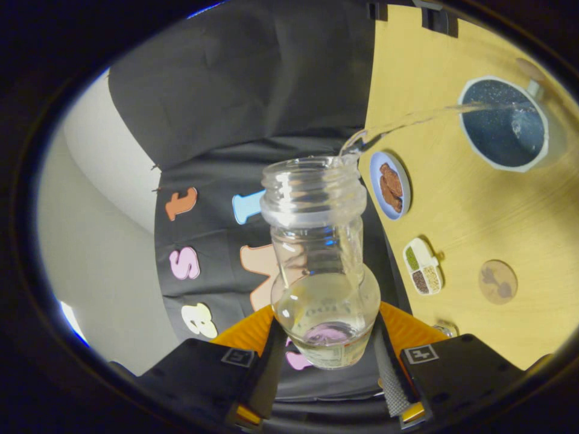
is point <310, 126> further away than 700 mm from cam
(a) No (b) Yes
b
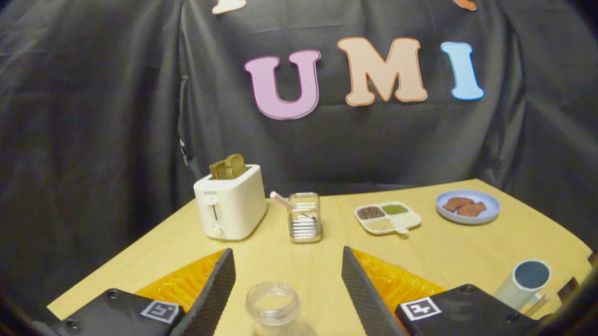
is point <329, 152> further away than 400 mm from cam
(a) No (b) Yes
b
